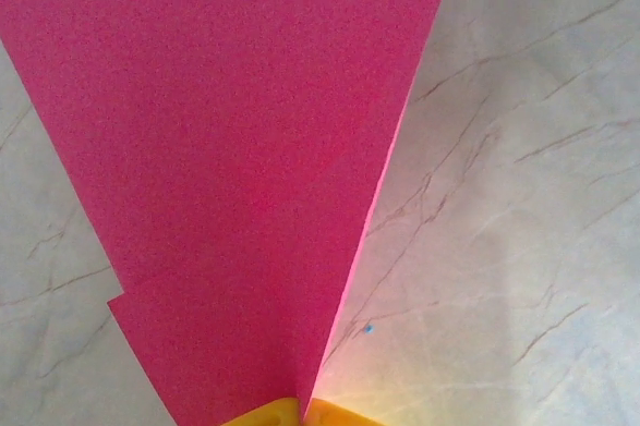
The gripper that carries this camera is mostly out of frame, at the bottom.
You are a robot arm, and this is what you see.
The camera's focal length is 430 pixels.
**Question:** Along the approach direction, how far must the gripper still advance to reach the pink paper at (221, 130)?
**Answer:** 3.8 centimeters more.

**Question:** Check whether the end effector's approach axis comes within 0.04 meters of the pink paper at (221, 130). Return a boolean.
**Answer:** false

